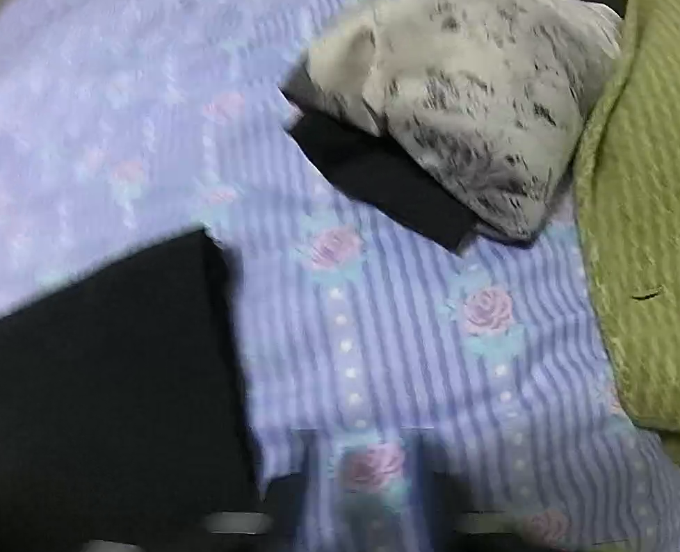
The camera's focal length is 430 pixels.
By my estimate, pixel column 424, row 249 is 16cm from the camera.
The estimated distance from pixel column 578, row 203 to pixel column 49, row 291 is 26cm.
Pixel column 248, row 165 appears at a camera distance of 20cm.
Given pixel column 49, row 291 and pixel column 176, row 312, the farther one from the lens is pixel column 49, row 291.
In camera coordinates, pixel column 381, row 422 has a depth of 14cm.
